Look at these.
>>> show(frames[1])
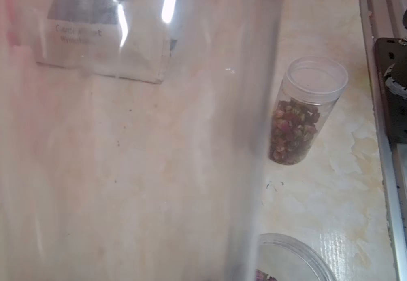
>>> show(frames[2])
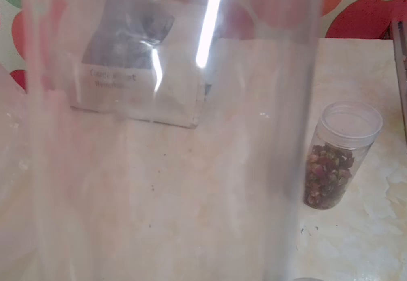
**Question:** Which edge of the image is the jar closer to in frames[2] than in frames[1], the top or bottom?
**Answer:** bottom

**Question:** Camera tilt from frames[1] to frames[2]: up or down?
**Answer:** up

